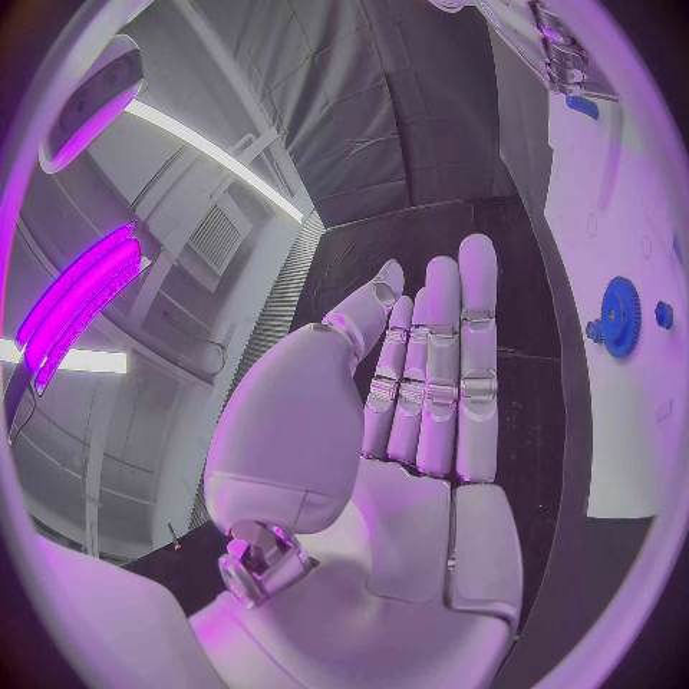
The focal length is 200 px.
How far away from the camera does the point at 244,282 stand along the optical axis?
1622mm

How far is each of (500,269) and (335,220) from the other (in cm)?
117.0

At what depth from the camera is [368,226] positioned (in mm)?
1232

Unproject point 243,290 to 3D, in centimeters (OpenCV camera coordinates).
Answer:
(-94.8, -40.1, 157.8)

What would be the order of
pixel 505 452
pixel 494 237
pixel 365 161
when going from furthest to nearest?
pixel 365 161, pixel 494 237, pixel 505 452

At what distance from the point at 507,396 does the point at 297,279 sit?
4.318 ft

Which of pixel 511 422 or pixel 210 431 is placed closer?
pixel 511 422

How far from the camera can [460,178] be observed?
2.958 ft

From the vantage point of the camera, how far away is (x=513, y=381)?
1.852 feet

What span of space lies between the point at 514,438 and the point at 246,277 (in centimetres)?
206.2

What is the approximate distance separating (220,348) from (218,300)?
435 mm

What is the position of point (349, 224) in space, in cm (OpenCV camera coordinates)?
(1.0, -72.8, 134.6)

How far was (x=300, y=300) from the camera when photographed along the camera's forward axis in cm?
120.2

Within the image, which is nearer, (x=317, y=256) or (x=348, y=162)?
(x=348, y=162)

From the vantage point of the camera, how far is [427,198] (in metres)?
1.071

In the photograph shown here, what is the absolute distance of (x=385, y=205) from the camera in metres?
1.191

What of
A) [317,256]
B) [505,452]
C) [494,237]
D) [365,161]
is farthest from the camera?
[317,256]

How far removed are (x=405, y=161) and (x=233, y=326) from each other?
160.4 centimetres

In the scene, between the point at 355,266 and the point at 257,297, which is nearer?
the point at 355,266

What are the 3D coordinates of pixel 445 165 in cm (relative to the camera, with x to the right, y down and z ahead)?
(58.0, -86.0, 88.3)

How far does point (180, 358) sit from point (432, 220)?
2.057 metres

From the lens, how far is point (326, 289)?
113.3 centimetres

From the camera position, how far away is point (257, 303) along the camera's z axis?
144.3 centimetres
